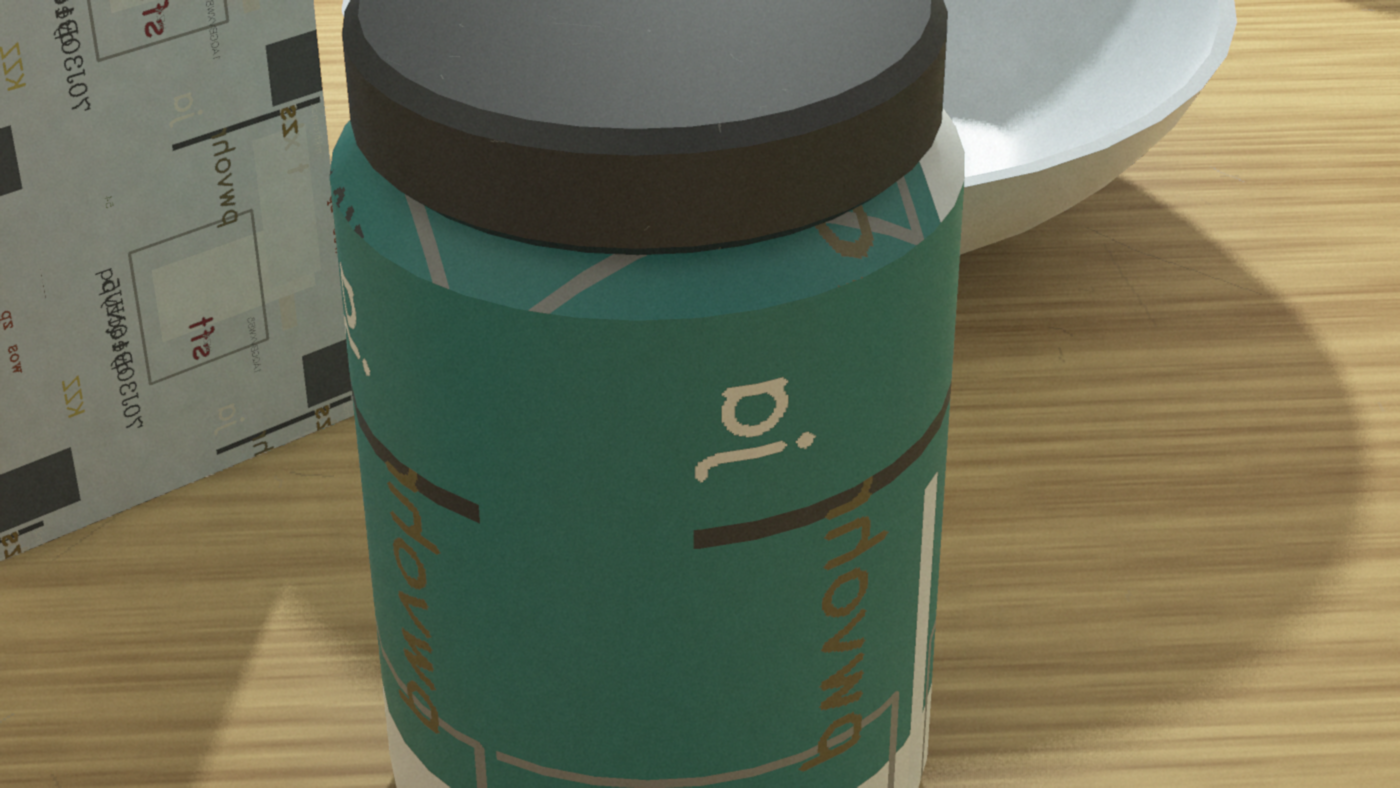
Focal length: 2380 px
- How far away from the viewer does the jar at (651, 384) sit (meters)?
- 0.255 m
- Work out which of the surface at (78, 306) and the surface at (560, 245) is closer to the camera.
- the surface at (560, 245)
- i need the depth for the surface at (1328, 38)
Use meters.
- 0.525 m
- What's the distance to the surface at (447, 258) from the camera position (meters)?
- 0.257 m
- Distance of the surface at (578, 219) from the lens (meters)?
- 0.248 m
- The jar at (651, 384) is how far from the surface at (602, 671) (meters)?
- 0.041 m
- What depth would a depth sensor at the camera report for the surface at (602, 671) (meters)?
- 0.278 m
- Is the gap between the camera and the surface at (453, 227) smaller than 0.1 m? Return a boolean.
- false
